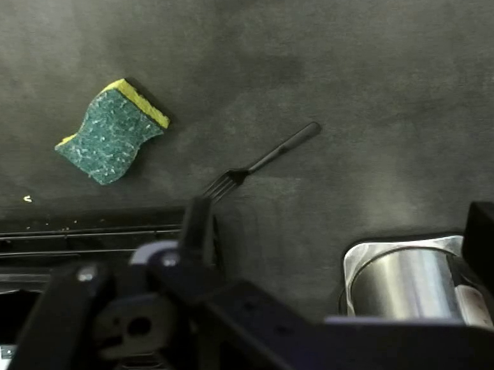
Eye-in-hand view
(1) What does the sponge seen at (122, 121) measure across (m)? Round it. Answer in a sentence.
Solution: The breadth of the sponge seen at (122, 121) is about 0.07 m.
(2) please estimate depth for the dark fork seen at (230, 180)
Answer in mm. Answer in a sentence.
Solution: In camera coordinates, the dark fork seen at (230, 180) has a depth of 547 mm.
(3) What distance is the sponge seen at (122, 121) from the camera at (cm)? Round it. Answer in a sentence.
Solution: In camera coordinates, the sponge seen at (122, 121) has a depth of 49 cm.
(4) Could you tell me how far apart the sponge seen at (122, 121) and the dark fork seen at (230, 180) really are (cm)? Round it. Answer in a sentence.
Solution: The dark fork seen at (230, 180) lies at a distance from the sponge seen at (122, 121) of about 14 cm.
